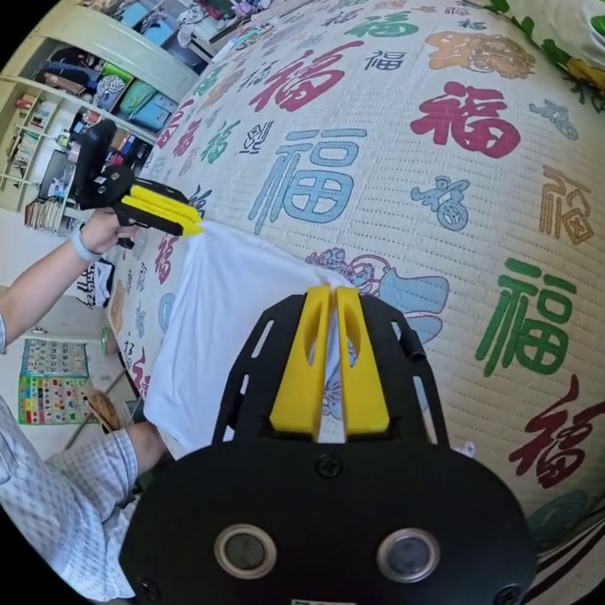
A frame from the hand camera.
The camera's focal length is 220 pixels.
pixel <349, 220> range from camera = 206mm
pixel <145, 362> depth from viewpoint = 446mm
true distance pixel <349, 220> to pixel <198, 111> = 663mm
pixel <293, 191> range from camera = 243mm
farther of pixel <464, 419> and pixel <198, 111> = Pixel <198, 111>
depth reading for pixel <339, 257> = 210mm
pixel <179, 270> distance from lens = 363mm
measured distance pixel <339, 257> to pixel <145, 362> = 499mm
